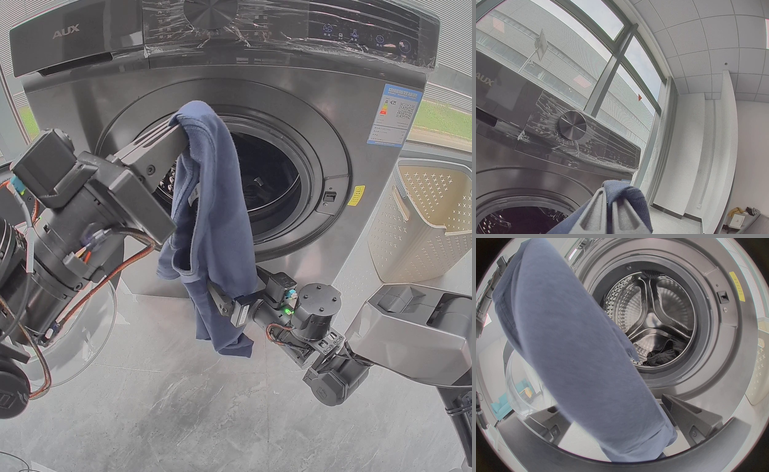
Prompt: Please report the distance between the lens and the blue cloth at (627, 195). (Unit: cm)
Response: 6.3 cm

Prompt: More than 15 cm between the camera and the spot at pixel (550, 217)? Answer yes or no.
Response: yes

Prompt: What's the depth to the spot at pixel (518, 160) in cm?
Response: 12.4 cm

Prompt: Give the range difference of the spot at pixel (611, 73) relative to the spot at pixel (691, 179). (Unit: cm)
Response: -63.1 cm

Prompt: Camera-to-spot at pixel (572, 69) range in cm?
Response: 99.6 cm

